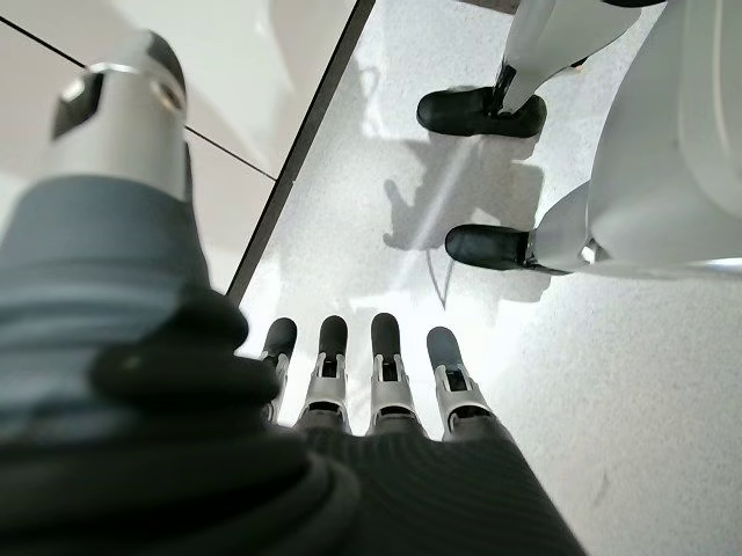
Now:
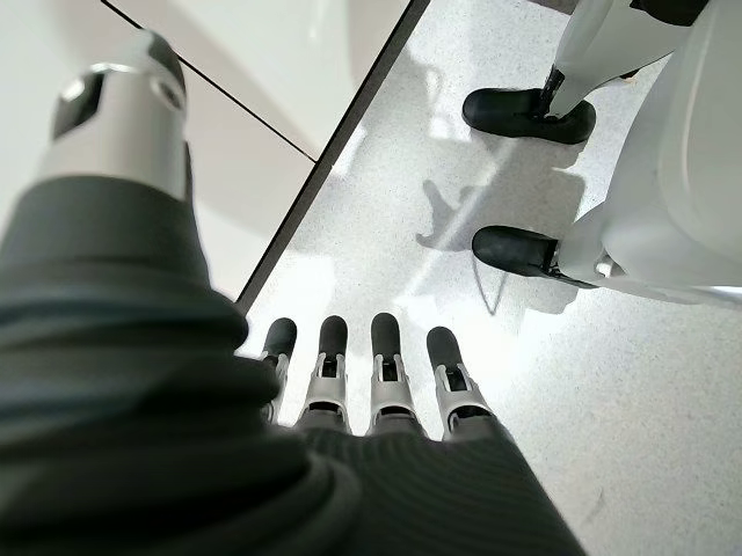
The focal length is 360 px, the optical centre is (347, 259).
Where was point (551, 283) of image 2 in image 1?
[527, 274]
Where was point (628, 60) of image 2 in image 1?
[578, 49]
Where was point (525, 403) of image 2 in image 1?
[520, 398]
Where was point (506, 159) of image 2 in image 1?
[466, 158]
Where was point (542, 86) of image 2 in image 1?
[492, 83]
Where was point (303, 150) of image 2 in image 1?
[259, 168]
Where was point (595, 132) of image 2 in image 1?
[547, 124]
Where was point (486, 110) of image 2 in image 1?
[441, 112]
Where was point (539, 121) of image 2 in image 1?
[494, 117]
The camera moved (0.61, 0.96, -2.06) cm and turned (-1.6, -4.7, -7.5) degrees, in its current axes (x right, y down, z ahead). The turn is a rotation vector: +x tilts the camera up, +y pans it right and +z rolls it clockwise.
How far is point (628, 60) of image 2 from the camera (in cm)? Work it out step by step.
Same point in image 1: (578, 49)
Lens distortion: too large to triangulate
Estimated depth ≈ 37.3 cm
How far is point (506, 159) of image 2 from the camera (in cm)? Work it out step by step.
Same point in image 1: (466, 158)
Lens distortion: small
Without the rotation = (466, 158) rotated by (1.6, 4.7, 7.5) degrees = (514, 163)
Parallax in x = 514 - 506 = 8 px, too small to triangulate
Estimated depth ≈ 58.8 cm
